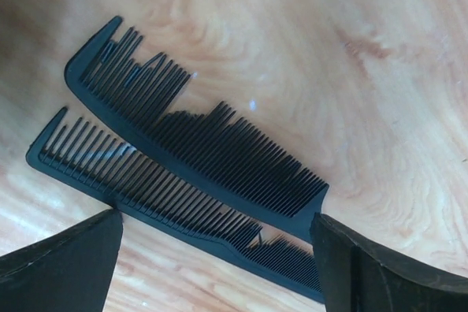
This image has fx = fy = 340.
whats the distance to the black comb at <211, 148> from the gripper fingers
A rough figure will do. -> 3 cm
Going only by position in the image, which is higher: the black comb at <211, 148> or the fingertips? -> the black comb at <211, 148>
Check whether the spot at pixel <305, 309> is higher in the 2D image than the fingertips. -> no
